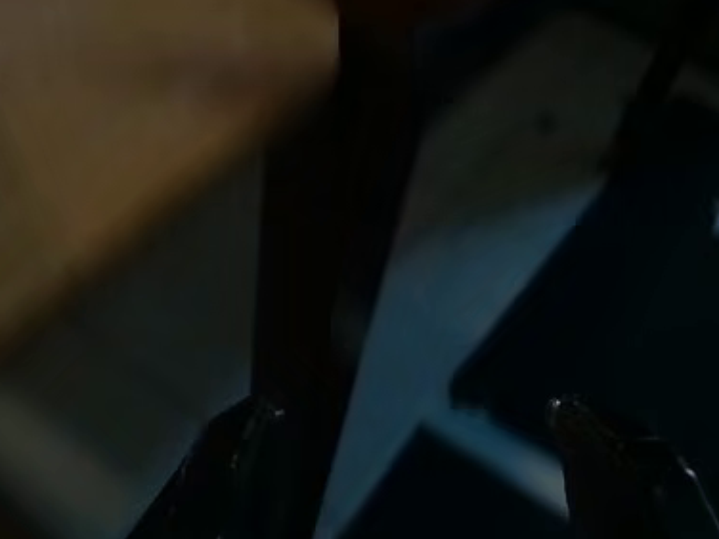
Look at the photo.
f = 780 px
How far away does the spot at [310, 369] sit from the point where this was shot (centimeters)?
38.9 centimeters.
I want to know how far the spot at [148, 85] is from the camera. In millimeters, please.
199 millimeters.
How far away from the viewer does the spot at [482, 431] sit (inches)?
41.5 inches.
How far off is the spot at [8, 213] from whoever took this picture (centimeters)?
16.9 centimeters.
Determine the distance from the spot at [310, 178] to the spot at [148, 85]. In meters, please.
0.111 meters.
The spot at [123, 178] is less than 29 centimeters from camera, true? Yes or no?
Yes.
